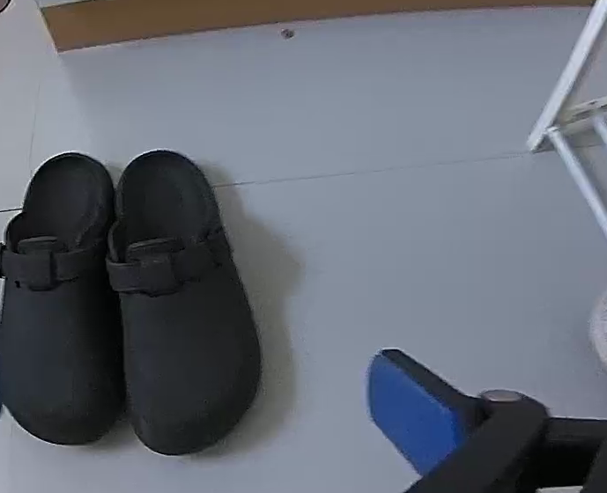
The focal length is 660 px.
[request] What is the direct line distance between the surface at x=560, y=57 and the surface at x=569, y=194 (centimetres)? Leave out the unit.
[reply] 19.8
[request] Depth reading at the surface at x=560, y=57 (centimetres)? Leave out the unit.
[reply] 74.4
[request] How far back from the lens is the surface at x=569, y=194 (centimetres)? Leave out the unit.
[reply] 65.8
[request] How far away from the viewer does the surface at x=284, y=34 sit (centimetres)? Leave out the unit.
[reply] 75.8
[request] Camera-to-surface at x=577, y=261 range (centimetres)? Leave out the unit.
[reply] 62.2
